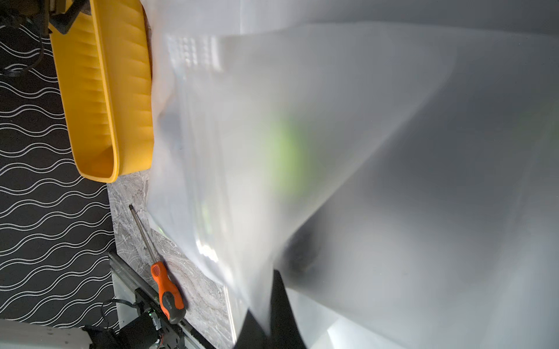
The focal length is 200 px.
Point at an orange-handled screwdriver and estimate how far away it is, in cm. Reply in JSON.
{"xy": [171, 303], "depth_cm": 34.4}
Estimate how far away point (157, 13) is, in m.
0.274
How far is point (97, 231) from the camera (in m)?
0.572
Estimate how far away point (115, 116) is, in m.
0.265
